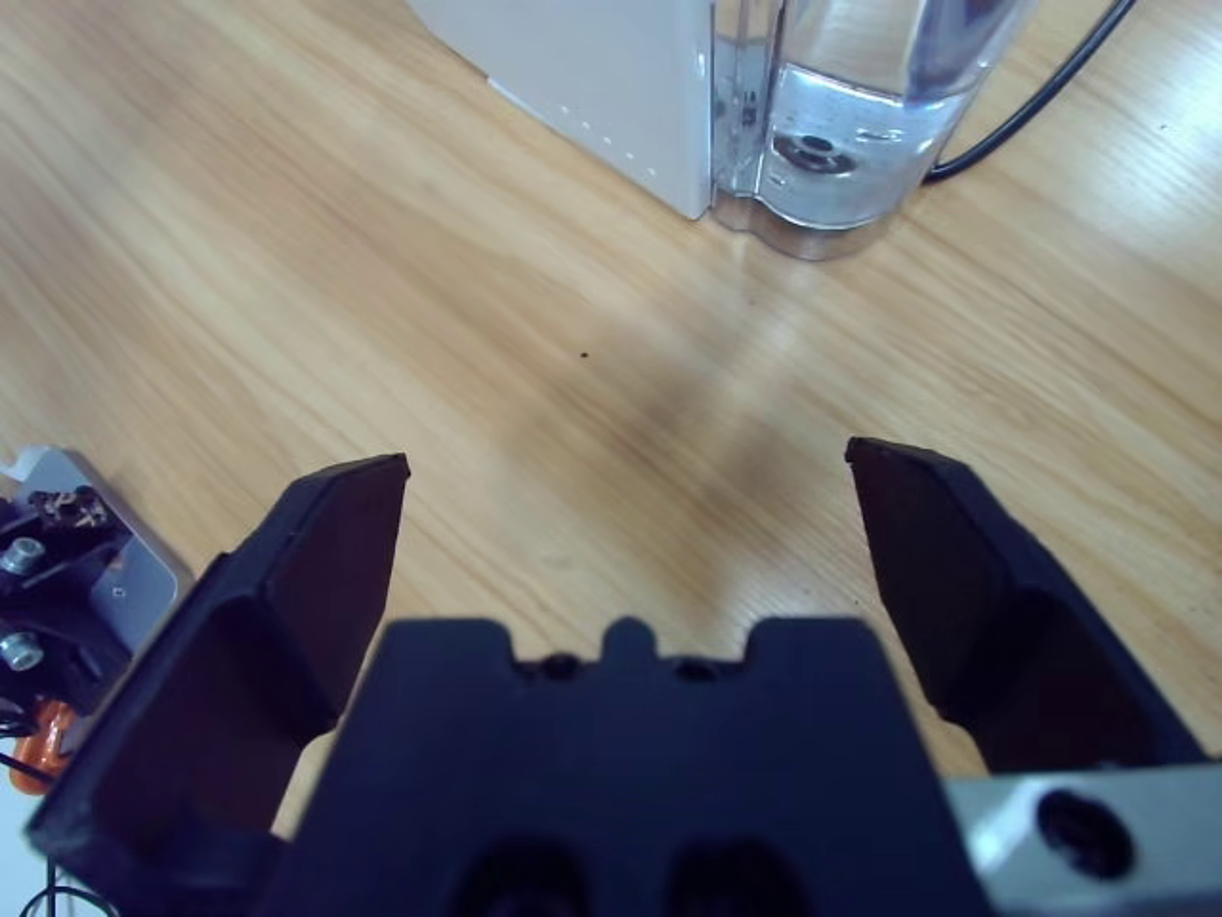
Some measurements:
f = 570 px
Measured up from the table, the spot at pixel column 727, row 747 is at 19 cm.
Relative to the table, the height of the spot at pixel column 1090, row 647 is 17 cm.
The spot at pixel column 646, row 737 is 19 cm above the table.
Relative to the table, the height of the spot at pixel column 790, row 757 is 19 cm.
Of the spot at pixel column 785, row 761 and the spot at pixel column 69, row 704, the spot at pixel column 785, row 761 is higher.
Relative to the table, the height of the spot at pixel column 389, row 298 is 0 cm.
